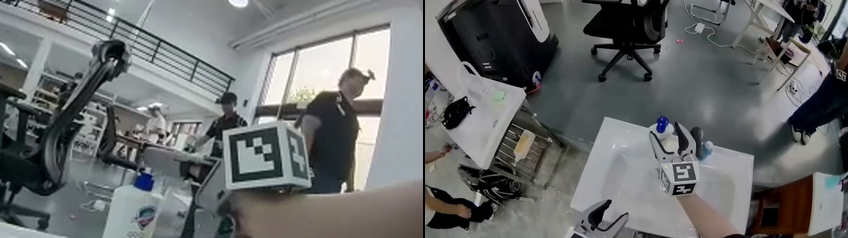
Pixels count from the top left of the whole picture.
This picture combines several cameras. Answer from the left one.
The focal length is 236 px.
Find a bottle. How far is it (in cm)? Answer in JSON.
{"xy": [130, 225], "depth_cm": 35.1}
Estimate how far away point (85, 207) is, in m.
1.95
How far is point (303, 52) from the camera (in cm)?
549.9
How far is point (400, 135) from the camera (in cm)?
283.9
